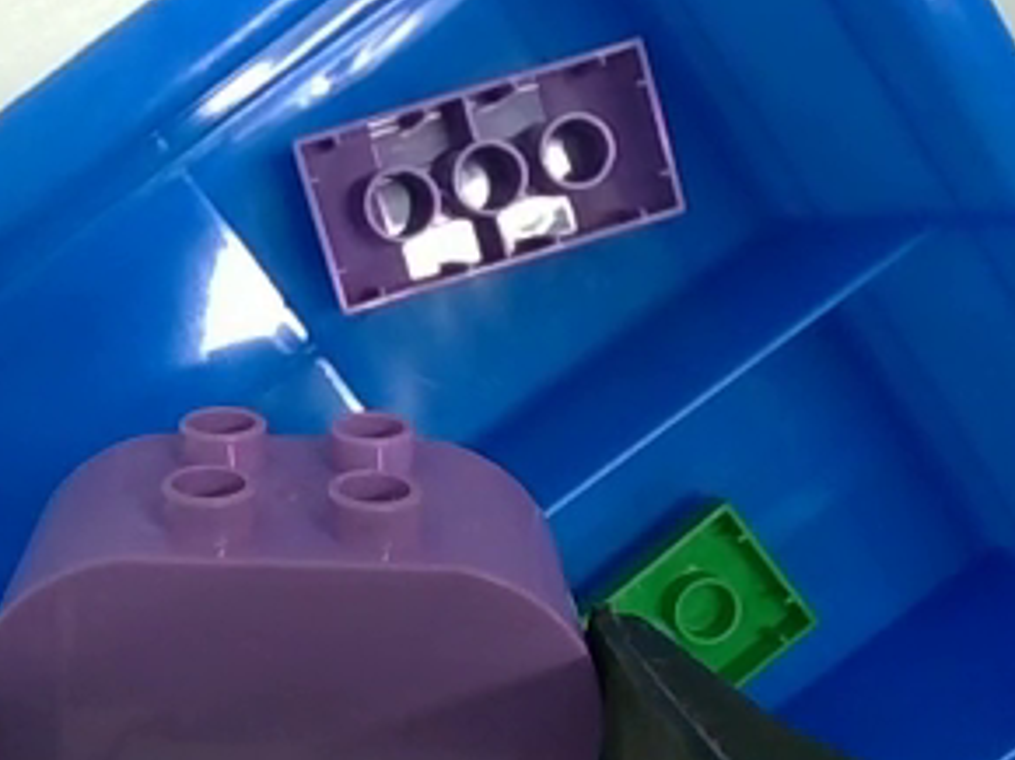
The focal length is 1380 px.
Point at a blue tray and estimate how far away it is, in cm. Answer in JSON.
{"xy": [894, 341], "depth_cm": 25.9}
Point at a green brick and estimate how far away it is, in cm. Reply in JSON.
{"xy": [708, 586], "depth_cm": 26.8}
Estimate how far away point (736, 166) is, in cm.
26.4
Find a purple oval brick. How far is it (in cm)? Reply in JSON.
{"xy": [274, 656], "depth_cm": 13.1}
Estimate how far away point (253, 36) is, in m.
0.178
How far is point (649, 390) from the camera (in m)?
0.233
